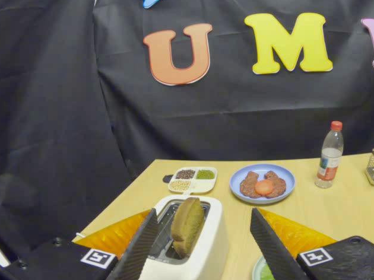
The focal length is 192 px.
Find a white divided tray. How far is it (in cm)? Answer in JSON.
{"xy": [192, 180], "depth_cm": 64.6}
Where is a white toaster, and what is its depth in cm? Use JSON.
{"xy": [191, 268], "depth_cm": 17.6}
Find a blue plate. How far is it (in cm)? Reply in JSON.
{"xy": [262, 183], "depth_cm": 55.8}
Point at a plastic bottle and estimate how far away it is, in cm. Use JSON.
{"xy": [329, 155], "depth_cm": 45.9}
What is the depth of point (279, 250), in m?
0.08
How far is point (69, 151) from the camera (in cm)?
68.4
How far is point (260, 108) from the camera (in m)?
0.81
